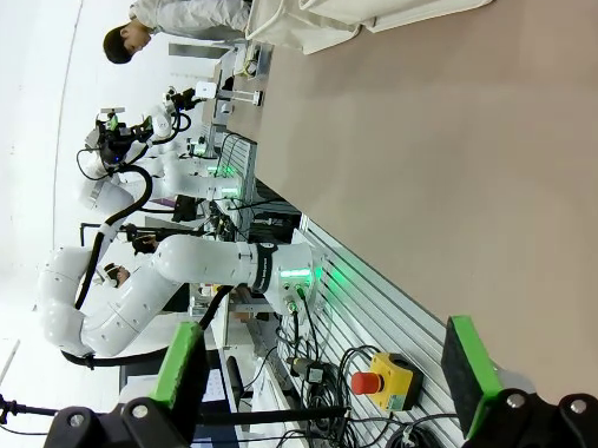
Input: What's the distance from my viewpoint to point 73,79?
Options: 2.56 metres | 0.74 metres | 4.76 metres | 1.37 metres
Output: 4.76 metres
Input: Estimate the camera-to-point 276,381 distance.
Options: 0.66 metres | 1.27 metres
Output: 1.27 metres
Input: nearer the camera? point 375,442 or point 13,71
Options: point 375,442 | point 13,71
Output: point 375,442
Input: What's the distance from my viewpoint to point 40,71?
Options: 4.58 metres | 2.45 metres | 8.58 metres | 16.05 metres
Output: 4.58 metres
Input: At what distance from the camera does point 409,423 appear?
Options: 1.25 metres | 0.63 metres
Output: 0.63 metres
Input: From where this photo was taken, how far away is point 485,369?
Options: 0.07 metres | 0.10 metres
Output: 0.10 metres
